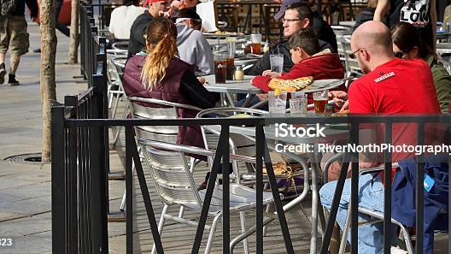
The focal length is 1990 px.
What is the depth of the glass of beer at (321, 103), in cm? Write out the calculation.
Opposite edges: (321, 90), (321, 113)
True size ~ 13.2 cm
Size in the image = 113 - 90 = 23 px
Distance = focal length * true size / size in the image = 1990 * 13.2 / 23 = 1142.1 cm
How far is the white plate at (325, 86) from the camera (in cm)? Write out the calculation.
Opposite edges: (300, 90), (343, 85)
True size ~ 29.4 cm
Size in the image = sqrt((343 - 300)**2 + (90 - 85)**2) = 43 px
Distance = focal length * true size / size in the image = 1990 * 29.4 / 43 = 1360.6 cm
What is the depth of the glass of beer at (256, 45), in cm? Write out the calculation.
Opposite edges: (256, 33), (256, 54)
True size ~ 20.7 cm
Size in the image = 54 - 33 = 21 px
Distance = focal length * true size / size in the image = 1990 * 20.7 / 21 = 1961.6 cm
